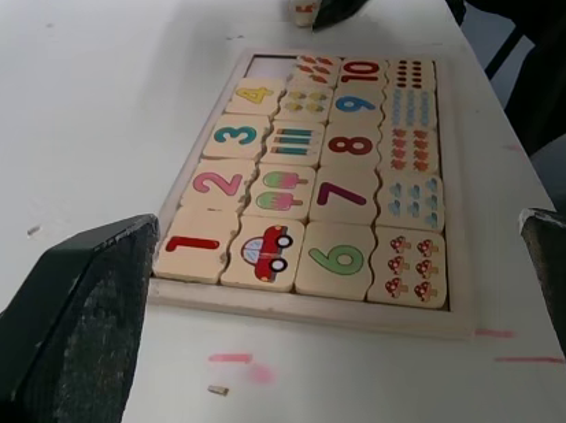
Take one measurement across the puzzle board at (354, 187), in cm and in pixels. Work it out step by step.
Actual span ≈ 12.9 cm
Edges: (181, 170), (462, 199)
Span in the image = sqrt((462 - 181)^2 + (199 - 170)^2) = 282 px
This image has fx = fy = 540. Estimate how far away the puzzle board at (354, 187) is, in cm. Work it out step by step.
Depth = focal length * actual span / span in the image = 540 * 12.9 / 282 = 24.7 cm
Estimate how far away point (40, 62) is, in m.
0.356
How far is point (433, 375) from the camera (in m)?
0.174
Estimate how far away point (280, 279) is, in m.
0.201
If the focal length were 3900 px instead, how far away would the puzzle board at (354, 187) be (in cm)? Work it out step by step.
Depth = focal length * actual span / span in the image = 3900 * 12.9 / 282 = 178.4 cm
